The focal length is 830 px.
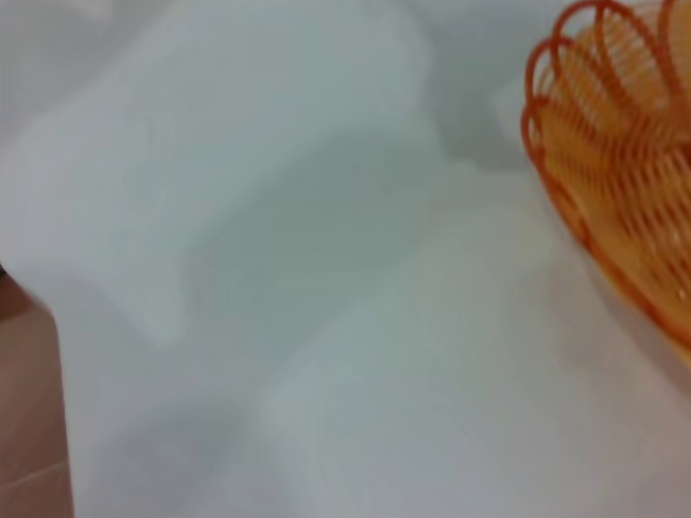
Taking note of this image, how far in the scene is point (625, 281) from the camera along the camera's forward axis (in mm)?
248

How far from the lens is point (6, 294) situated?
1.431 meters

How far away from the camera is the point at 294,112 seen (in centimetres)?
39.6

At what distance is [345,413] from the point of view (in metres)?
0.294

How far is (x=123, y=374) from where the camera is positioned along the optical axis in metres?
0.325

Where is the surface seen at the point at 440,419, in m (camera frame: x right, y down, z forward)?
(0.033, 0.055, 0.285)

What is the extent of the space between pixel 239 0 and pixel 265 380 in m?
0.241

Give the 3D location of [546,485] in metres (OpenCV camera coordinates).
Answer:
(0.064, 0.072, 0.264)

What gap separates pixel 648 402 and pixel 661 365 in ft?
0.049

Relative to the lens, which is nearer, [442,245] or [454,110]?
[442,245]

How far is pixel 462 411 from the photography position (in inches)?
11.24

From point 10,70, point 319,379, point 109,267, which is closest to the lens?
point 319,379

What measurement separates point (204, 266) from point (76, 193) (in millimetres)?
85

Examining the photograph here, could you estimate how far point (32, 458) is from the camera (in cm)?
121.7

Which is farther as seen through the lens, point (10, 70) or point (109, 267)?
point (10, 70)

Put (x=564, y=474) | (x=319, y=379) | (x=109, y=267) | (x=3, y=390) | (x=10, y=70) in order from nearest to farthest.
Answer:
(x=564, y=474) → (x=319, y=379) → (x=109, y=267) → (x=10, y=70) → (x=3, y=390)

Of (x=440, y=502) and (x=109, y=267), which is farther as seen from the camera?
(x=109, y=267)

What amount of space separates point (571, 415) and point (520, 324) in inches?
1.56

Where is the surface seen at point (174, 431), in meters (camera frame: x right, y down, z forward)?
(-0.062, 0.063, 0.304)

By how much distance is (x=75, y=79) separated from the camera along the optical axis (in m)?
0.447

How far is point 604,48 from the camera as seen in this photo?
1.021 feet

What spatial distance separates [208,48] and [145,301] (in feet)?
0.521

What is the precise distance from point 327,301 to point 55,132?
0.185 meters
